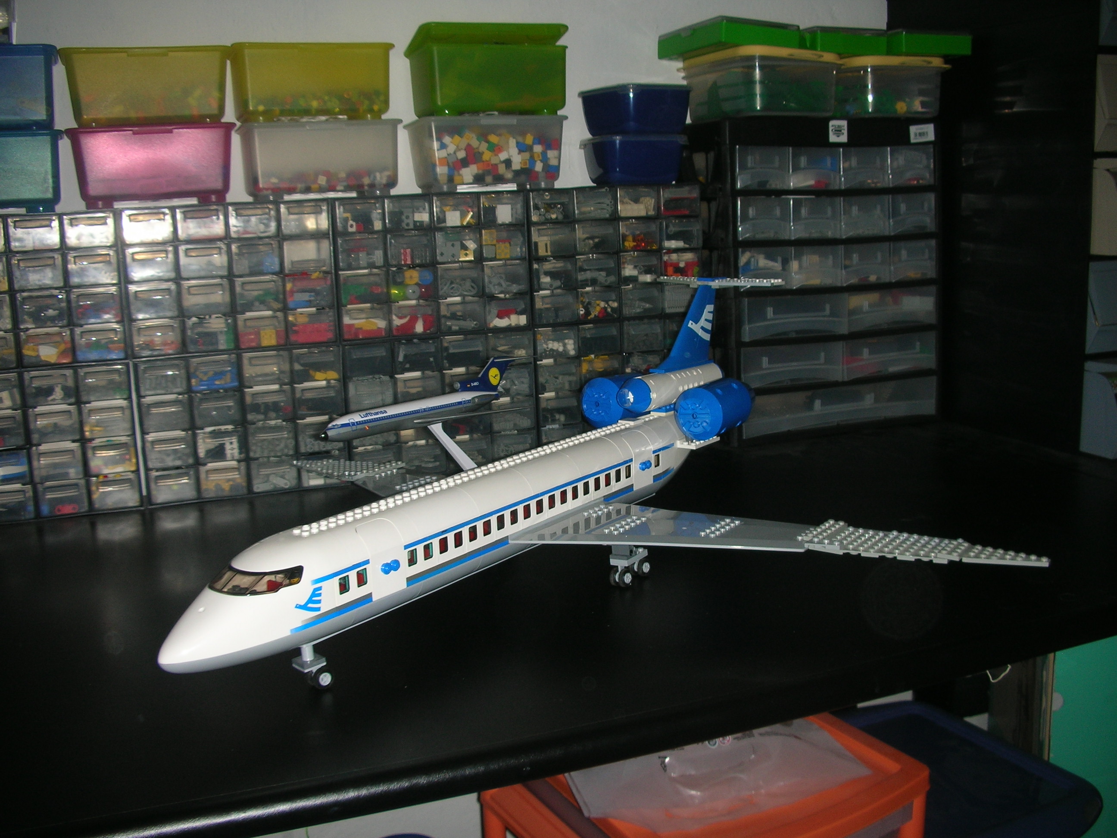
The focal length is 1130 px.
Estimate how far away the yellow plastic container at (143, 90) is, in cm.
119.8
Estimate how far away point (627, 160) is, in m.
1.389
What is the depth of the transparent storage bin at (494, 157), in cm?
135.3
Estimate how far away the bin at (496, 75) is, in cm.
133.9
